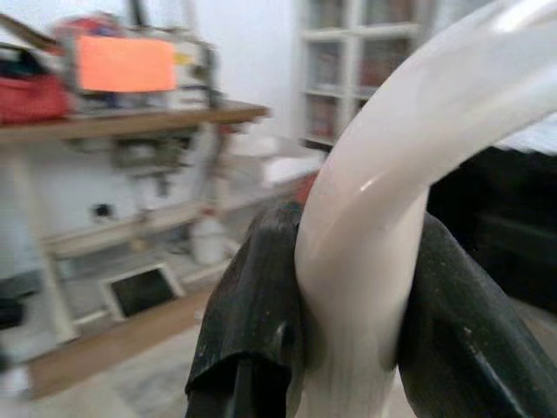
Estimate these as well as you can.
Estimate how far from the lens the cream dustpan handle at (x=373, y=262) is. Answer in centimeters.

5.5

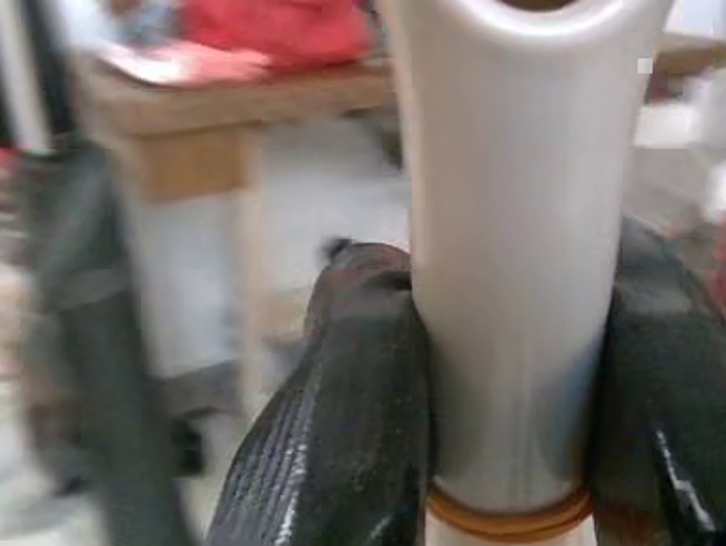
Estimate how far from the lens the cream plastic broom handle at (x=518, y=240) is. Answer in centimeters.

6.7

